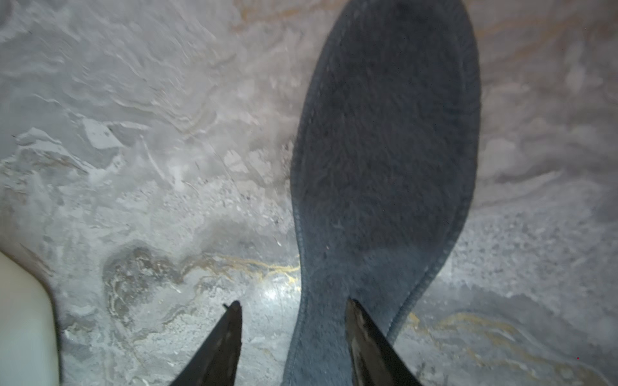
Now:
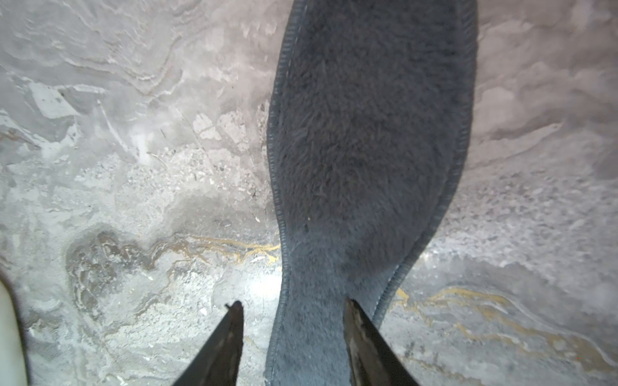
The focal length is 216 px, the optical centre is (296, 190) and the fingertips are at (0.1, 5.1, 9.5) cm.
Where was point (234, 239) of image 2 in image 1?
[257, 260]
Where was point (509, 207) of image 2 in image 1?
[514, 244]
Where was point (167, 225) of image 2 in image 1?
[196, 244]
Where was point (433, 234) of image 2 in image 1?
[442, 265]
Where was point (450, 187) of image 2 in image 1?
[457, 225]
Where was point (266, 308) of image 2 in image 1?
[285, 324]
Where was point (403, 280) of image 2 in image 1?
[414, 305]
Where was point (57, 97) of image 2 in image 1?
[106, 131]
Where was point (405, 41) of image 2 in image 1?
[415, 101]
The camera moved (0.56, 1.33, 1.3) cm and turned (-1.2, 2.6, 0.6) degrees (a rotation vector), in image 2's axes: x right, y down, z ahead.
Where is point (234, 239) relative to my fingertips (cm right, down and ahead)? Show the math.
Match in image 1: (257, 260)
Lens distortion: small, but non-square pixels can throw off triangulation
Estimated depth ≈ 13.5 cm
Right of the camera ≈ -3.9 cm
Down from the camera ≈ 2.9 cm
From the fingertips = (right, down, depth) - fingertips = (-3.9, 2.9, 13.5) - (0.1, 5.1, 9.5) = (-4.0, -2.2, 4.0) cm
Is that point where the fingertips would close? no
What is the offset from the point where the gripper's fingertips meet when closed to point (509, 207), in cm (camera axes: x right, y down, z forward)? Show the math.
Match in image 1: (514, 244)
Lens distortion: small, but non-square pixels can throw off triangulation
Estimated depth ≈ 9.4 cm
Right of the camera = (x - centre x) · depth / focal length = (509 - 296) · 9.4 / 216 = 9.3 cm
Down from the camera = (y - centre y) · depth / focal length = (207 - 190) · 9.4 / 216 = 0.7 cm
From the fingertips = (right, down, depth) - fingertips = (9.3, 0.7, 9.4) - (0.1, 5.1, 9.5) = (9.2, -4.4, -0.1) cm
Is that point where the fingertips would close? no
